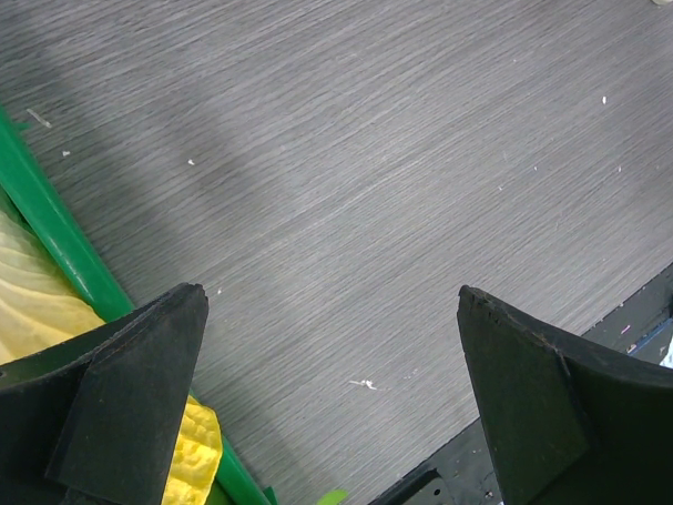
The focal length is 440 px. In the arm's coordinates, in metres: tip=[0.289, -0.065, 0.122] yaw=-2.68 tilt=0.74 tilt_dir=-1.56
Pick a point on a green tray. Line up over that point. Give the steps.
Green tray: pixel (10, 161)
Spot straight below the gripper: (259, 233)
Offset right in the image: about -0.098 m
Offset up in the image: about 0.044 m
Image right, in the arm's axes = (cos(yaw), sin(yaw)) = (cos(-2.68), sin(-2.68)) = (-0.895, -0.445)
Image up, in the arm's axes = (-sin(yaw), cos(yaw)) = (0.445, -0.895)
Move = offset right * image right + offset up * image up = -0.098 * (-0.895, -0.445) + 0.044 * (0.445, -0.895) = (0.107, 0.004) m
New position = tip + move = (0.289, -0.065) + (0.107, 0.004) = (0.396, -0.061) m
Distance to move = sqrt(0.107^2 + 0.004^2) = 0.107 m
Lined up to begin with (within 0.02 m)? 0.107 >= 0.02, so no
